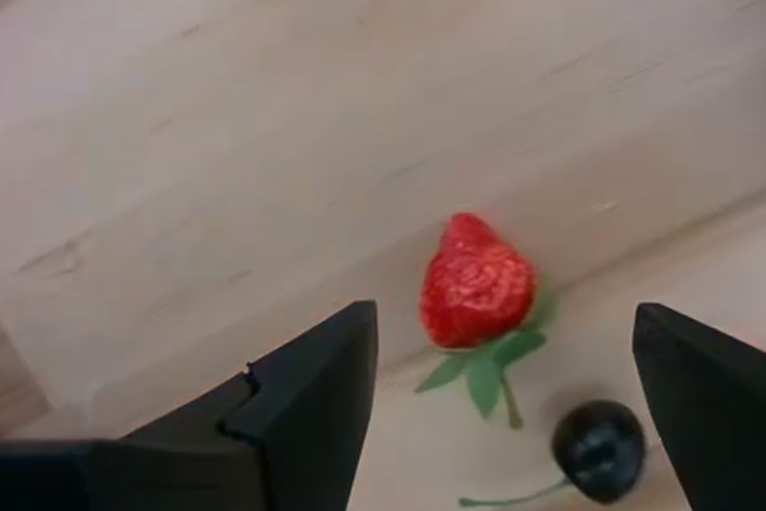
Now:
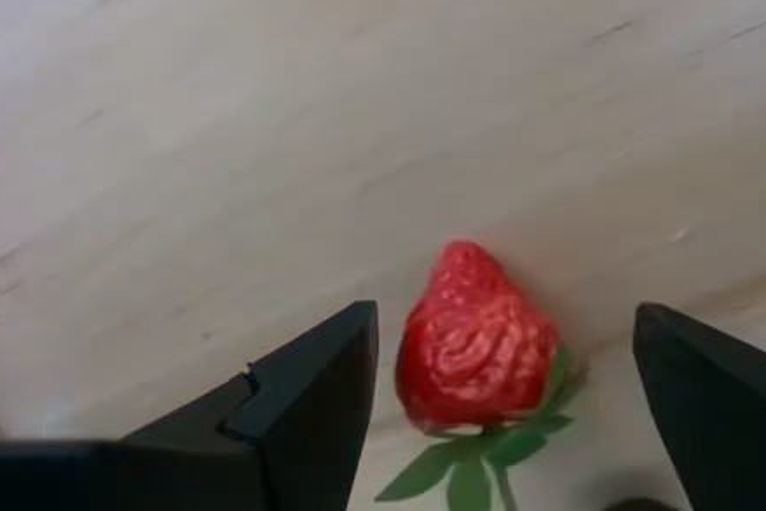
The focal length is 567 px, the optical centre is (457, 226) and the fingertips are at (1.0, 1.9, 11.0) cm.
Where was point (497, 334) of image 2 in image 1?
[499, 266]
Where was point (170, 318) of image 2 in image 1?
[218, 289]
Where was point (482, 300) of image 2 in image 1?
[486, 246]
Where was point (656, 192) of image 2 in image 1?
[592, 176]
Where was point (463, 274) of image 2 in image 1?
[469, 232]
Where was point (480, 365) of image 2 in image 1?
[489, 286]
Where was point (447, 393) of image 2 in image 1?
[466, 306]
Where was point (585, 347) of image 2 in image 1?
[553, 286]
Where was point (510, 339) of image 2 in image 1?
[508, 269]
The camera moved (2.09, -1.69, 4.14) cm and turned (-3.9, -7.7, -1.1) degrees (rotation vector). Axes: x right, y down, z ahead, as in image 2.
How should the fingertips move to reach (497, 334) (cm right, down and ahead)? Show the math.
Same point in image 1: (499, 266)
Lens distortion: small
With the camera's turn undone = (499, 266) rotated by (3.9, 7.7, 1.1) degrees = (576, 229)
Disparity in y = 229 - 334 = -105 px
Pixels from centre = 229 - 226 = 3 px
Depth = (focal length * move down - pixels from centre * move ahead) / disparity = (567 * (-1.69) - 3 * 4.14) / (-105) = (-958.23 - 12.42) / (-105) = -970.65 / (-105) = 9.2 cm
Right of the camera = (x - centre x) * depth / focal length = (497 - 457) * 9.2 / 567 = 0.6 cm
Down from the camera = (y - centre y) * depth / focal length = (334 - 226) * 9.2 / 567 = 1.8 cm
From the fingertips = (right, down, depth) - fingertips = (0.6, 1.8, 9.2) - (1.0, 1.9, 11.0) = (-0.4, -0.1, -1.8) cm
Between the fingers? yes
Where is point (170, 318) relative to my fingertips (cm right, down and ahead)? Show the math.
Same point in image 1: (218, 289)
Lens distortion: small
With the camera's turn undone = (218, 289) rotated by (3.9, 7.7, 1.1) degrees = (304, 244)
Disparity in x = 304 - 170 = 134 px
Pixels from centre = 304 - 457 = -153 px
Depth = (focal length * move right - pixels from centre * move ahead) / disparity = (567 * 2.09 - (-153) * 4.14) / 134 = (1185.03 - (-633.42)) / 134 = 1818.45 / 134 = 13.6 cm
Right of the camera = (x - centre x) * depth / focal length = (170 - 457) * 13.6 / 567 = -6.9 cm
Down from the camera = (y - centre y) * depth / focal length = (318 - 226) * 13.6 / 567 = 2.2 cm
From the fingertips = (right, down, depth) - fingertips = (-6.9, 2.2, 13.6) - (1.0, 1.9, 11.0) = (-7.9, 0.3, 2.6) cm
Between the fingers? no
